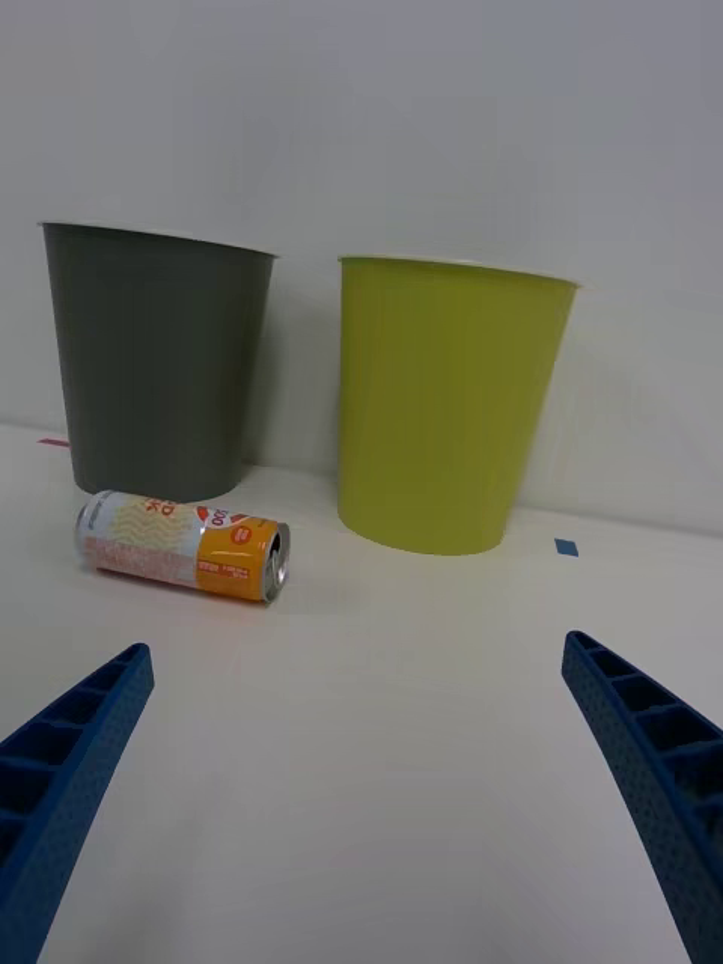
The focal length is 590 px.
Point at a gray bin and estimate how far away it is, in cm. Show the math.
Pixel: (157, 363)
Opposite edges: (60, 355), (251, 378)
Size in the image = √((251 - 60)² + (378 - 355)²) = 192 px
True size ≈ 16.5 cm
Depth = focal length · true size / size in the image = 590 · 16.5 / 192 = 50.7 cm
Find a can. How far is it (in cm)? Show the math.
Pixel: (161, 539)
Opposite edges: (76, 520), (287, 565)
Size in the image = √((287 - 76)² + (565 - 520)²) = 216 px
True size ≈ 14.2 cm
Depth = focal length · true size / size in the image = 590 · 14.2 / 216 = 38.8 cm
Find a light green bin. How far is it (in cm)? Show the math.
Pixel: (443, 396)
Opposite edges: (437, 553), (459, 263)
Size in the image = √((459 - 437)² + (553 - 263)²) = 291 px
True size ≈ 22.9 cm
Depth = focal length · true size / size in the image = 590 · 22.9 / 291 = 46.4 cm
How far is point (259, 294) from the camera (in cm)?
53.5
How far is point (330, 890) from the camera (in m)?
0.21
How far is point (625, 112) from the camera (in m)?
0.53
